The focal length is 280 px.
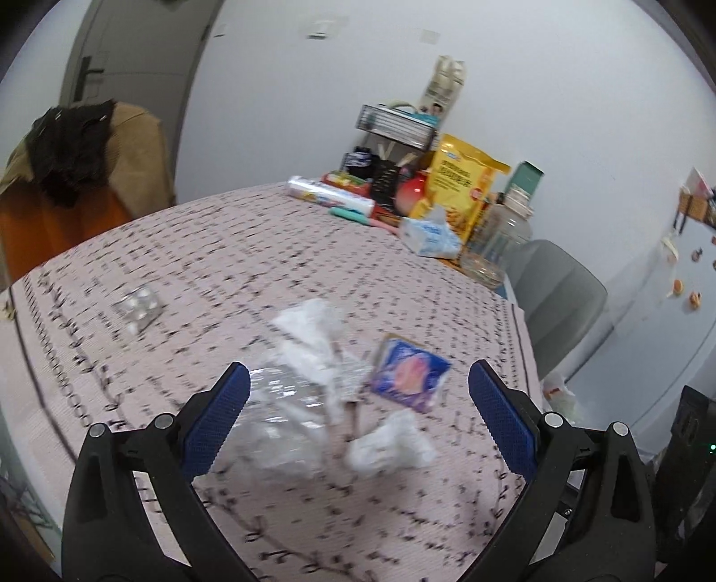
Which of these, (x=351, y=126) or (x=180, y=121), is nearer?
(x=351, y=126)

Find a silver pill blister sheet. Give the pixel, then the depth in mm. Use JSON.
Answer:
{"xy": [139, 307], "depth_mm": 195}

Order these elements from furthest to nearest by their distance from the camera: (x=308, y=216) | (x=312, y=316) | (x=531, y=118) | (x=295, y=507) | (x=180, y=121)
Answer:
(x=180, y=121) > (x=531, y=118) > (x=308, y=216) > (x=312, y=316) > (x=295, y=507)

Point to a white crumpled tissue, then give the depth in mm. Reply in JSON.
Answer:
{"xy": [389, 446], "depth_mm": 172}

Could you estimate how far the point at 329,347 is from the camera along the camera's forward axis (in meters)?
0.213

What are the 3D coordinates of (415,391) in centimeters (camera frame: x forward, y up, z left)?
(24.5, -10.0, -5.5)

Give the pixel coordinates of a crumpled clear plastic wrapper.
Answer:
(278, 417)

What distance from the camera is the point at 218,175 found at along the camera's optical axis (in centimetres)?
132.2

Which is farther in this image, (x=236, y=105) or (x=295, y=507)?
(x=236, y=105)

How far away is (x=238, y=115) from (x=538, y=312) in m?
1.609

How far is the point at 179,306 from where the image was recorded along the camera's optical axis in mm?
246

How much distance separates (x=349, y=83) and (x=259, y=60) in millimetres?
548

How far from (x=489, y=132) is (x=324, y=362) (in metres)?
1.012

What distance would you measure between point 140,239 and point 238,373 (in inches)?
13.47

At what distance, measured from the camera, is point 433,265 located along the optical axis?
1.866ft

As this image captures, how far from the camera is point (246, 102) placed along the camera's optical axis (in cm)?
108.4

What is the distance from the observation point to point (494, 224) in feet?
1.787

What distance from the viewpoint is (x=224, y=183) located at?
132.6 centimetres

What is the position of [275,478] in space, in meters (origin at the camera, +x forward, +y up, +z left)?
(0.157, -0.138, 0.059)

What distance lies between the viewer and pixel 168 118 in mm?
1149
